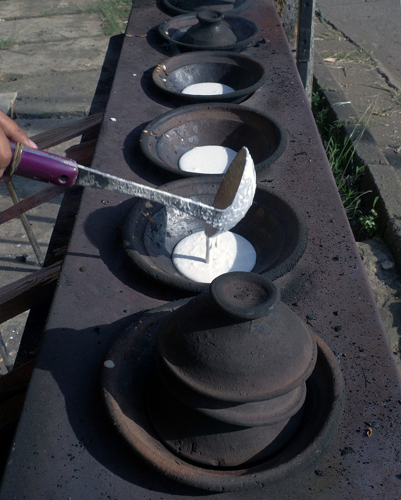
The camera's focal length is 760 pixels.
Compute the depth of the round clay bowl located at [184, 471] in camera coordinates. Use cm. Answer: roughly 67.3 cm
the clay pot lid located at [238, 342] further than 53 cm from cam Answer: yes
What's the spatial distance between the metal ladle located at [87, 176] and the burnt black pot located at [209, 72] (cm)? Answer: roughly 61.6 cm
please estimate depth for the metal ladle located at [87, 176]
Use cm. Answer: roughly 81.6 cm
